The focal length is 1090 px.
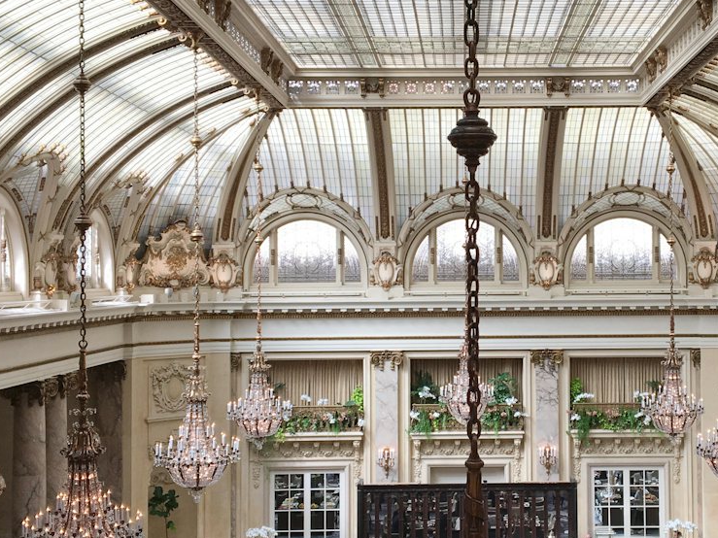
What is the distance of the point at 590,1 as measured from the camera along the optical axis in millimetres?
16936

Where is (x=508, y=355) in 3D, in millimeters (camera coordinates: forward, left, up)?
(26273, -3628, -2112)

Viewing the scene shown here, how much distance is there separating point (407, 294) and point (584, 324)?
14.2 feet

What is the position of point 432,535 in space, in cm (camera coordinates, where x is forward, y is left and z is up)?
(2516, -171, -614)

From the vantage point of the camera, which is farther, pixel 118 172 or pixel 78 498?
pixel 118 172

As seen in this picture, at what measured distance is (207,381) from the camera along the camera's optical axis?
26.3 meters

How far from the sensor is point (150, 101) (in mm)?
20502

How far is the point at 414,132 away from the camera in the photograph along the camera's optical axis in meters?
24.6

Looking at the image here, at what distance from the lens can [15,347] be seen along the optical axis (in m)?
18.4

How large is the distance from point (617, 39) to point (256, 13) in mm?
6494

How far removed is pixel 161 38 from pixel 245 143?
741 centimetres

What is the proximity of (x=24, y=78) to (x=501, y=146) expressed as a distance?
11626 millimetres

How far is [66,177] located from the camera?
20.8 metres

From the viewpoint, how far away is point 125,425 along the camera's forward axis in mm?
25009

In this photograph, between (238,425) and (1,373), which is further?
(238,425)

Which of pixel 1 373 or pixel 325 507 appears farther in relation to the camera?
pixel 325 507

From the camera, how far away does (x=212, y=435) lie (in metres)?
16.4

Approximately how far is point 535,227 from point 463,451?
577 centimetres

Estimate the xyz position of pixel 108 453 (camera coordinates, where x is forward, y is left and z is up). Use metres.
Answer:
(25.06, 5.50, -4.10)

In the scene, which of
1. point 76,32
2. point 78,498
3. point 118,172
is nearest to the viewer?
point 78,498

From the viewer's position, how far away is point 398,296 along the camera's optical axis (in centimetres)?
2643

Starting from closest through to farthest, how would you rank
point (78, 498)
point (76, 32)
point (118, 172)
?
point (78, 498) < point (76, 32) < point (118, 172)

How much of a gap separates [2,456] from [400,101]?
1147 centimetres
